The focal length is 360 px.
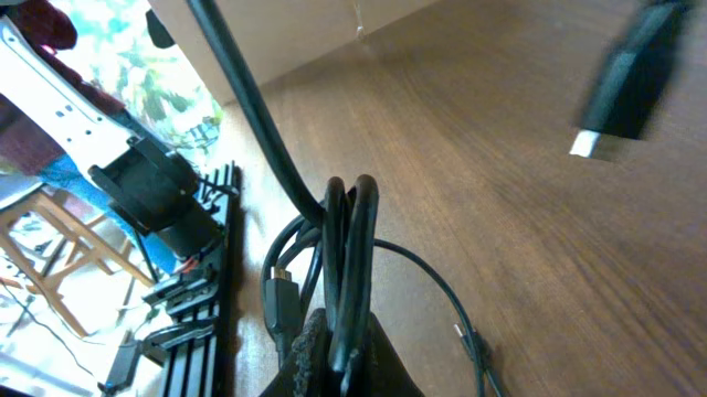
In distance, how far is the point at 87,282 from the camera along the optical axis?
2096mm

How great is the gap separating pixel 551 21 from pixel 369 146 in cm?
38.4

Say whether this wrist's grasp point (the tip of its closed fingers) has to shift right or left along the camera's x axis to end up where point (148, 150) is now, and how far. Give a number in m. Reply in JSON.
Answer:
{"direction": "left", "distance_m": 0.208}

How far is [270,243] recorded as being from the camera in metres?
0.458

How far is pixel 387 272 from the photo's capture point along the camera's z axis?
0.359 metres

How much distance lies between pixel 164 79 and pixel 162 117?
0.270 m

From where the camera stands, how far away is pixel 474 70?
22.61 inches

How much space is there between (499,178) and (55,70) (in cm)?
48.4

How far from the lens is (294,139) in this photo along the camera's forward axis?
0.634 meters

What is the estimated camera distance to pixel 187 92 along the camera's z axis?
235.9 cm

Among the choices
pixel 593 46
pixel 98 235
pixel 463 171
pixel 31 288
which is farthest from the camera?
pixel 31 288

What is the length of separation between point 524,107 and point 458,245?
231 mm

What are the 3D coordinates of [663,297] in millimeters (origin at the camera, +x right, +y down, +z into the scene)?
(224, 71, 254)

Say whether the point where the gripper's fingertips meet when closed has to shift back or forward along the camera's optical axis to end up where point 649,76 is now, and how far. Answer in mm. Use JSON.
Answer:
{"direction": "back", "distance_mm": 17}

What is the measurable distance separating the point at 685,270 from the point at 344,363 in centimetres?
31.2

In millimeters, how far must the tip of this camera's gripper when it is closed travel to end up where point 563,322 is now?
242

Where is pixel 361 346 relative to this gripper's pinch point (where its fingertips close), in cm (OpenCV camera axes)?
(0.2, -0.5, -2.3)

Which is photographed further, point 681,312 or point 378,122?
point 378,122

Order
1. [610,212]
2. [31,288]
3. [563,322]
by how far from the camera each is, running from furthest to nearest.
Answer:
[31,288] > [610,212] > [563,322]

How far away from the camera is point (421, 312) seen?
315mm

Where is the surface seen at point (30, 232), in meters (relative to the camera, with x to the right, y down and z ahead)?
(-2.252, 0.240, 2.499)

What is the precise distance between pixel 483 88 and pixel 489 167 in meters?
0.176

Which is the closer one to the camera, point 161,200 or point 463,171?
point 161,200

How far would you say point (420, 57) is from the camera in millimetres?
680

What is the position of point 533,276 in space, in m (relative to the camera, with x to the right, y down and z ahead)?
(0.154, 0.066, 0.300)

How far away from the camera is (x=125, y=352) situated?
1566mm
